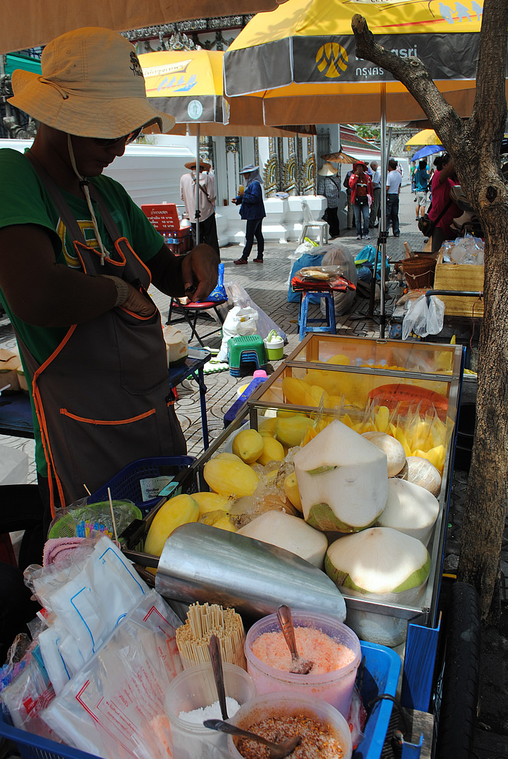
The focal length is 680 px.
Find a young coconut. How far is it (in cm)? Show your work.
Position in the image: (379, 578)
Edge pixels: (373, 528), (386, 645)
Span in the image = sqrt((386 - 373)**2 + (645 - 528)**2) = 118 px
Physical span ~ 15.7 cm
Depth = focal length * physical span / span in the image = 680 * 15.7 / 118 = 90.5 cm
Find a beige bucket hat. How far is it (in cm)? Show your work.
Position in the image: (89, 87)
Edge pixels: (13, 72), (174, 119)
Span in the image = sqrt((174 - 13)**2 + (119 - 72)**2) = 168 px
Physical span ~ 29.0 cm
Depth = focal length * physical span / span in the image = 680 * 29.0 / 168 = 117.4 cm
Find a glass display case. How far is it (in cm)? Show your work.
Position in the image: (380, 406)
Edge pixels: (341, 336), (435, 622)
Span in the image = sqrt((435 - 341)**2 + (622 - 336)**2) = 301 px
Physical span ~ 71.2 cm
Depth = focal length * physical span / span in the image = 680 * 71.2 / 301 = 160.9 cm
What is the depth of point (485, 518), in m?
1.501
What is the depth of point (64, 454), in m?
1.280
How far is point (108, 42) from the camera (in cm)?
118.7
